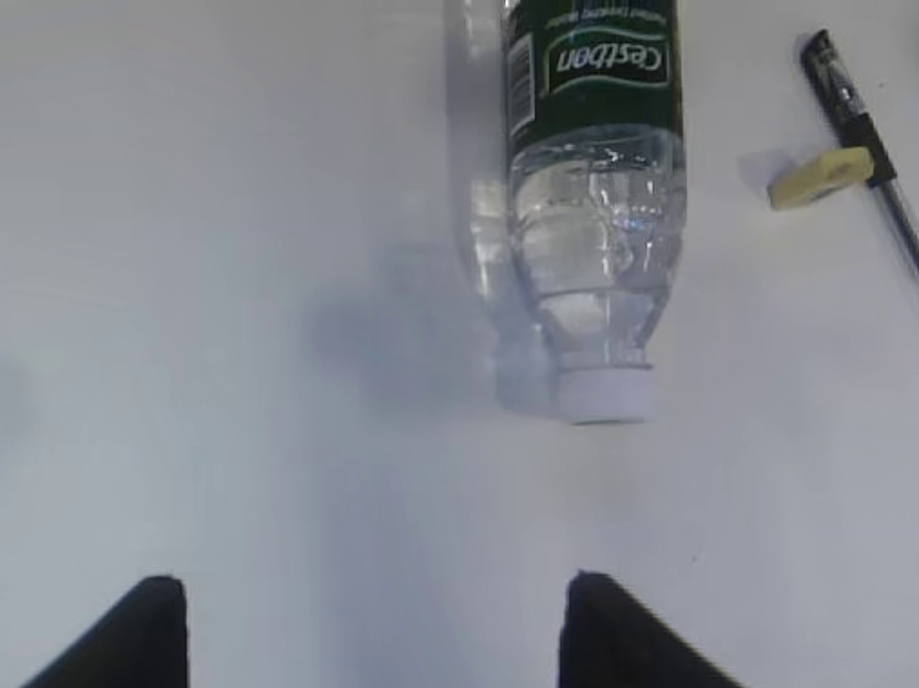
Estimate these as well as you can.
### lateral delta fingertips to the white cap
Roughly 3.1 inches right.

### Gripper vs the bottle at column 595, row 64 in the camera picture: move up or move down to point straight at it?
That's a move up.

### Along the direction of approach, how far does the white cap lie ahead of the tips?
7.3 inches ahead.

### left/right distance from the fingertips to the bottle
It comes to 3.0 inches right.

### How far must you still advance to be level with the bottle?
The bottle: 8.7 inches.

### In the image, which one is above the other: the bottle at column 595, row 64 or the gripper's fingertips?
In the image, the bottle at column 595, row 64 is above the gripper's fingertips.

